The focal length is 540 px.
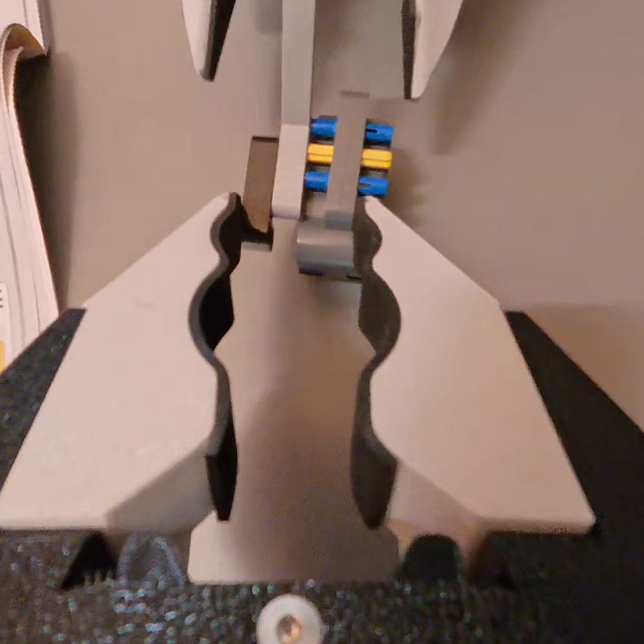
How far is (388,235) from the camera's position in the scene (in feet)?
0.378

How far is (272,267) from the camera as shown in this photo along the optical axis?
187mm

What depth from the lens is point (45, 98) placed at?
0.208 m

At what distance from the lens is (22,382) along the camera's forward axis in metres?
0.080

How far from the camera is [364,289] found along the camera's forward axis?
106 mm

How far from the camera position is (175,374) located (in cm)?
8.2

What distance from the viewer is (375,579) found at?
0.164 metres

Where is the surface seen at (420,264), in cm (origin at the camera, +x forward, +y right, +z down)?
(10.7, 1.9, -1.2)

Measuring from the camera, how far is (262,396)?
0.581 ft

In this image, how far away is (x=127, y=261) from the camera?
0.190 metres

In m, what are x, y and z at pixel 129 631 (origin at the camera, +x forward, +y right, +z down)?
(0.053, -0.018, 0.028)
